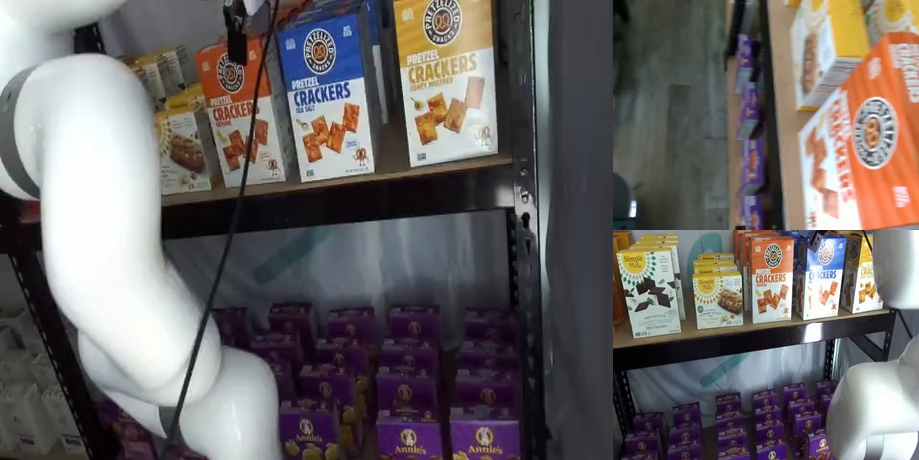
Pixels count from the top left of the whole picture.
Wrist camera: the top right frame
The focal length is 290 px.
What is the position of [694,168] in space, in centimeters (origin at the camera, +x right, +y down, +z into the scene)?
(-28.2, 17.8, 108.3)

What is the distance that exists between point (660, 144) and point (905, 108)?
3.378 ft

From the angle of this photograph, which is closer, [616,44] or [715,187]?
[715,187]

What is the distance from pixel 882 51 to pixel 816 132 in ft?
0.45

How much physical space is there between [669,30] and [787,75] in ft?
3.52

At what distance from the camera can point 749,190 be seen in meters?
0.89

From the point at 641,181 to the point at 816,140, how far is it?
2.850ft

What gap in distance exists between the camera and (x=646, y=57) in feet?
4.09

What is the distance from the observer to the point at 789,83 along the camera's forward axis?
0.44 meters

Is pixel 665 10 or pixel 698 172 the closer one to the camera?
pixel 698 172

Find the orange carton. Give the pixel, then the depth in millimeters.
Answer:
[867, 144], 235 millimeters

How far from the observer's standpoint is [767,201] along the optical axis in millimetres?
1004

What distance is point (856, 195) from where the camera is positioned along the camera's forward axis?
24.7cm

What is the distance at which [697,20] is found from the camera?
1.40 m

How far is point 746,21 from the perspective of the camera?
41.83 inches

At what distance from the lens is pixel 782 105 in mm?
426

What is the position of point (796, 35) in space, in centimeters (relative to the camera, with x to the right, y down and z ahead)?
(4.1, -13.1, 44.8)

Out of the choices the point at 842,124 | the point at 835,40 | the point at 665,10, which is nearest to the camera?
the point at 842,124
